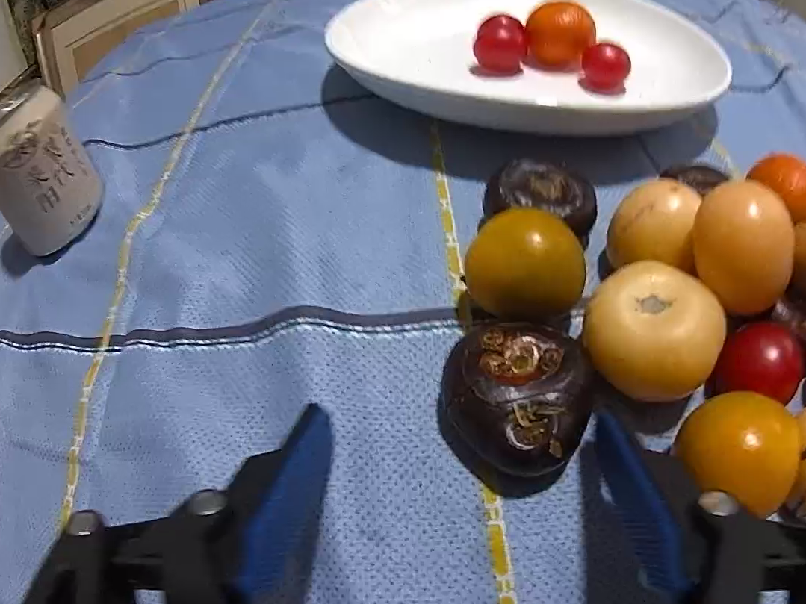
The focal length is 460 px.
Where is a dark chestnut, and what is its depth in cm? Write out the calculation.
Location: (519, 385)
Opposite edges: (444, 369), (586, 423)
Size in the image = √((586 - 444)² + (423 - 369)²) = 152 px
Real size ≈ 4.1 cm
Depth = focal length × real size / size in the image = 460 × 4.1 / 152 = 12.4 cm
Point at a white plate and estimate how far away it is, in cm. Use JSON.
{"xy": [403, 42], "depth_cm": 27.7}
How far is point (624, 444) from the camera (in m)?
0.096
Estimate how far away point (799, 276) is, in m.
0.126
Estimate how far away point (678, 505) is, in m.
0.073
